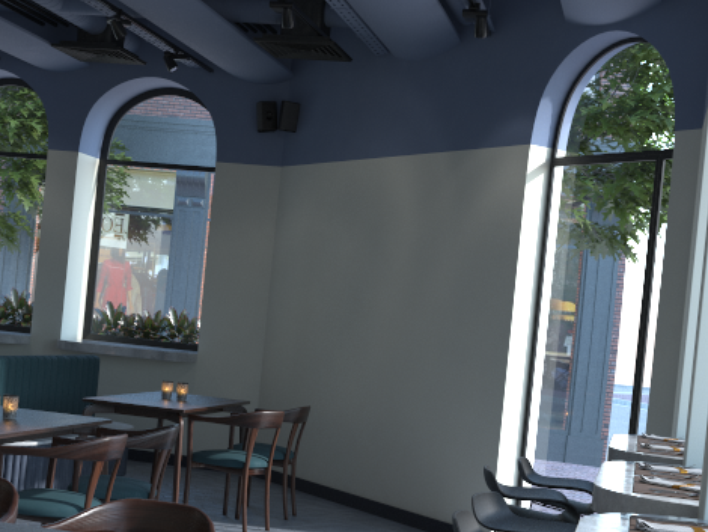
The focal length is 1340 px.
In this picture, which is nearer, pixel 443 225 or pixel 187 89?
pixel 443 225

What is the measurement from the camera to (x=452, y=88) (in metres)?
9.59

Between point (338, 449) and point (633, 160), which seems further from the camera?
point (338, 449)

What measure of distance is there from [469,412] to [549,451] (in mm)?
667

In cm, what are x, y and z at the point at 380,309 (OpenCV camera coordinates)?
(20, 33, 1007)

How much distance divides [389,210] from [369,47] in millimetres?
1241

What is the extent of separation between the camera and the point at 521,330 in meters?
8.80

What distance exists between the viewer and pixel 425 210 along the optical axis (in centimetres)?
971

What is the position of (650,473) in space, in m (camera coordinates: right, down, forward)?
(0.99, 0.70, 4.46)

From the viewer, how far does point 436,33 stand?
9.16m

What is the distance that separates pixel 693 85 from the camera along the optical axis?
7634 mm

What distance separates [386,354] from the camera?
994cm

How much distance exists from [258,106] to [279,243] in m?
1.19

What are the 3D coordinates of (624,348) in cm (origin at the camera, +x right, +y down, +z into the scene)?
(165, 51, 815)

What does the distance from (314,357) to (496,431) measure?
2.43 metres

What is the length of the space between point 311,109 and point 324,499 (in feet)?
10.7

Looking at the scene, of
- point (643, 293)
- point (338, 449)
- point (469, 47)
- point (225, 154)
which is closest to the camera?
point (643, 293)

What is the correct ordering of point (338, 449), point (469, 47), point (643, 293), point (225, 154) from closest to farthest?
point (643, 293) → point (469, 47) → point (338, 449) → point (225, 154)

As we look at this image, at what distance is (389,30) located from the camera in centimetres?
912

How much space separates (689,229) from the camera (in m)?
7.54

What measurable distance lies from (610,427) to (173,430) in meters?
2.87

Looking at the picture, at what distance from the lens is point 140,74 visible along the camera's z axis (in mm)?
11922

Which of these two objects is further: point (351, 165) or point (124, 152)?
point (124, 152)
